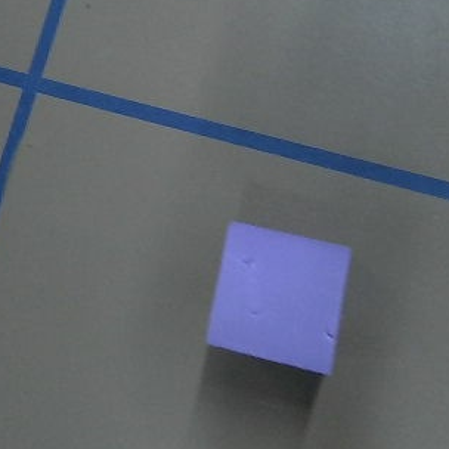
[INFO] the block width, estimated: 61mm.
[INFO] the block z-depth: 333mm.
